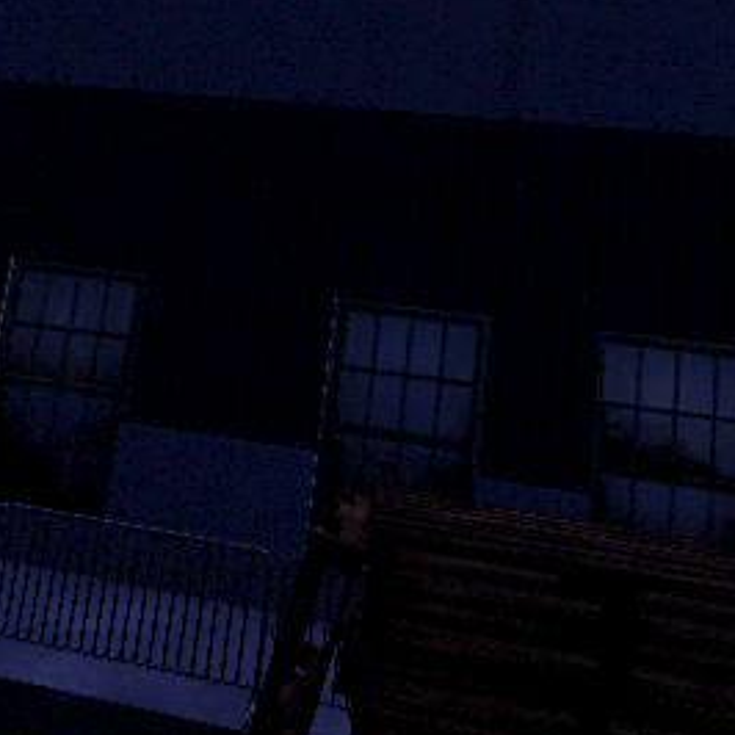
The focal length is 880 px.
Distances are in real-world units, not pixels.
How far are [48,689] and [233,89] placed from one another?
19.4 ft

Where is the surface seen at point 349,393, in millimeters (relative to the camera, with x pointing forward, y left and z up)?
(8999, 214, -209)

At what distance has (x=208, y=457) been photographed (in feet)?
29.1

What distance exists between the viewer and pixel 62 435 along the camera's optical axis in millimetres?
9100

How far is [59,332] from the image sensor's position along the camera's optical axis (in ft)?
30.0

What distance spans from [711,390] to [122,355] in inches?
224

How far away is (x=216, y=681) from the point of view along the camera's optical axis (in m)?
6.03

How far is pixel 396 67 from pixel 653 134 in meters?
2.60

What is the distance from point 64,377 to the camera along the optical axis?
9120 millimetres

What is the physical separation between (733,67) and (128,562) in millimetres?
7645

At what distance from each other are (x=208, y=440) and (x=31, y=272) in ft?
8.78

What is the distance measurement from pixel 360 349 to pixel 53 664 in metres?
4.08

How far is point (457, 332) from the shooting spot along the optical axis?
898 centimetres

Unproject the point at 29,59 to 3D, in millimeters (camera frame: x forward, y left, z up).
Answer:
(9131, 3804, 3440)

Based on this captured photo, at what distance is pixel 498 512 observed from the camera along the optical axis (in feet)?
17.0

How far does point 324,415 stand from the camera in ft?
29.2

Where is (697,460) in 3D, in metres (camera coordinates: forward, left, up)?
(8.86, -2.95, -0.75)

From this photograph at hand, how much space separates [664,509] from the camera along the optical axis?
8.85 m
